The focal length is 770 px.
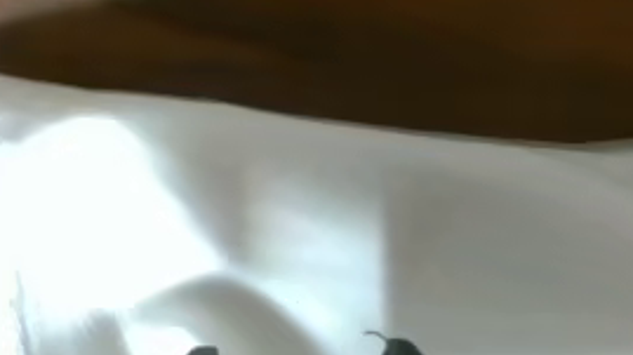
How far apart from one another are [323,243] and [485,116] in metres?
0.038

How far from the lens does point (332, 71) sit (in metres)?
0.137

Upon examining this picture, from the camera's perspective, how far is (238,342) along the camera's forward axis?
13.9 centimetres

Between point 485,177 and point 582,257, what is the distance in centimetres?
2.4

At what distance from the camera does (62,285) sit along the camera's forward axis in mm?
135

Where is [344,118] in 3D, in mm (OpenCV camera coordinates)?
(5, -11, 140)

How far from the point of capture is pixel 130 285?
5.33 inches

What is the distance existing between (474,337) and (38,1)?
10.0cm

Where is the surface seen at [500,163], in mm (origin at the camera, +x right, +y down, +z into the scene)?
(33, -3, 141)

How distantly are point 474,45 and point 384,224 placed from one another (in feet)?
0.118

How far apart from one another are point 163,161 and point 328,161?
0.029m

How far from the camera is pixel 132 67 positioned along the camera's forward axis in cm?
13.4

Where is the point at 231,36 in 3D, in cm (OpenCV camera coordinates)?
(-1.5, -2.5, 13.4)

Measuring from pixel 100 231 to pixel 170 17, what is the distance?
3.9 cm

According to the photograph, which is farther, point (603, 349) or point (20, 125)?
point (603, 349)

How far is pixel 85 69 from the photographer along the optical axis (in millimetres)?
134

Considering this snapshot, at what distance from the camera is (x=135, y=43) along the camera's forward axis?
133 millimetres

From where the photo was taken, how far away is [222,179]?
13.3 centimetres

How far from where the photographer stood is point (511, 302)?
0.479 feet
